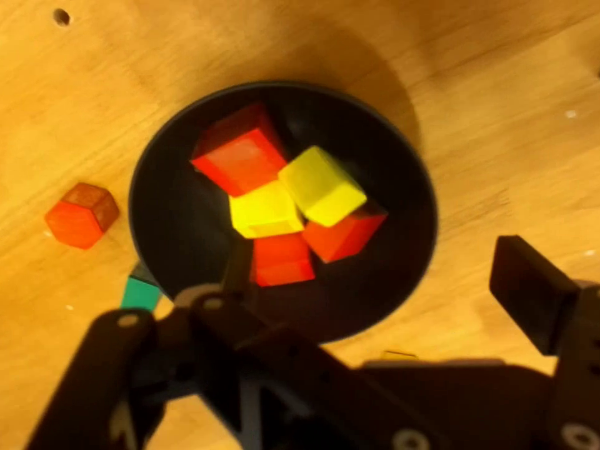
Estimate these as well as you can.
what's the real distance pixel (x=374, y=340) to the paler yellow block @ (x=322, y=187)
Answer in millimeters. 173 mm
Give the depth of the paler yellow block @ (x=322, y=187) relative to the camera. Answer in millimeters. 255 mm
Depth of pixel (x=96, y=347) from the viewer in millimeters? 95 mm
